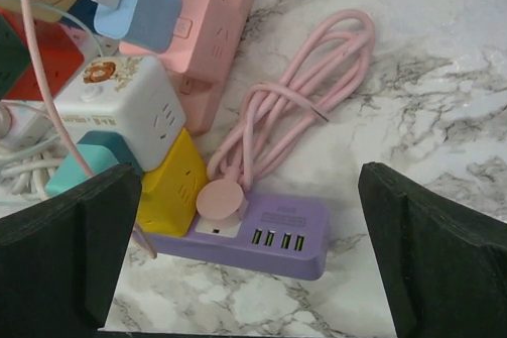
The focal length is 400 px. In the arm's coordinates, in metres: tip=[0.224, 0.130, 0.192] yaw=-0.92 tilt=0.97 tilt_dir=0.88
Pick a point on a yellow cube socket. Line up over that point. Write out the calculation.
Yellow cube socket: pixel (173, 185)
Where the gripper would land: (327, 157)
Error right in the image ≈ -0.093 m
Error up in the image ≈ -0.016 m
Image right, in the arm's axes = (cos(yaw), sin(yaw)) = (cos(-0.92), sin(-0.92)) = (0.606, -0.796)
Image up, in the arm's axes = (-sin(yaw), cos(yaw)) = (0.796, 0.606)
Move = error right × image right + error up × image up = -0.093 × (0.606, -0.796) + (-0.016) × (0.796, 0.606) = (-0.069, 0.064) m
New position = tip + move = (0.224, 0.130) + (-0.069, 0.064) = (0.155, 0.194) m
Distance to move = √((-0.069)² + 0.064²) = 0.094 m
Lined up already (within 0.02 m)? 0.094 ≥ 0.02, so no
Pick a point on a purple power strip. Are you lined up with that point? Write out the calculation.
Purple power strip: pixel (280, 239)
Where the gripper would land: (327, 157)
Error right in the image ≈ -0.026 m
Error up in the image ≈ -0.056 m
Image right, in the arm's axes = (cos(yaw), sin(yaw)) = (cos(-0.92), sin(-0.92)) = (0.606, -0.796)
Image up, in the arm's axes = (-sin(yaw), cos(yaw)) = (0.796, 0.606)
Move = error right × image right + error up × image up = -0.026 × (0.606, -0.796) + (-0.056) × (0.796, 0.606) = (-0.060, -0.013) m
New position = tip + move = (0.224, 0.130) + (-0.060, -0.013) = (0.164, 0.117) m
Distance to move = √((-0.060)² + (-0.013)²) = 0.061 m
Lined up (within 0.02 m)? 0.061 ≥ 0.02, so no
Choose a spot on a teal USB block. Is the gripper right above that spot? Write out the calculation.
Teal USB block: pixel (104, 149)
Where the gripper would land: (327, 157)
Error right in the image ≈ -0.105 m
Error up in the image ≈ 0.009 m
Image right, in the arm's axes = (cos(yaw), sin(yaw)) = (cos(-0.92), sin(-0.92)) = (0.606, -0.796)
Image up, in the arm's axes = (-sin(yaw), cos(yaw)) = (0.796, 0.606)
Move = error right × image right + error up × image up = -0.105 × (0.606, -0.796) + 0.009 × (0.796, 0.606) = (-0.056, 0.089) m
New position = tip + move = (0.224, 0.130) + (-0.056, 0.089) = (0.168, 0.219) m
Distance to move = √((-0.056)² + 0.089²) = 0.105 m
Lined up (within 0.02 m)? 0.105 ≥ 0.02, so no
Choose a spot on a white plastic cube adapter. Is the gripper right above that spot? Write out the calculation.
White plastic cube adapter: pixel (124, 96)
Where the gripper would land: (327, 157)
Error right in the image ≈ -0.097 m
Error up in the image ≈ 0.040 m
Image right, in the arm's axes = (cos(yaw), sin(yaw)) = (cos(-0.92), sin(-0.92)) = (0.606, -0.796)
Image up, in the arm's axes = (-sin(yaw), cos(yaw)) = (0.796, 0.606)
Move = error right × image right + error up × image up = -0.097 × (0.606, -0.796) + 0.040 × (0.796, 0.606) = (-0.027, 0.101) m
New position = tip + move = (0.224, 0.130) + (-0.027, 0.101) = (0.197, 0.231) m
Distance to move = √((-0.027)² + 0.101²) = 0.105 m
Lined up (within 0.02 m)? 0.105 ≥ 0.02, so no
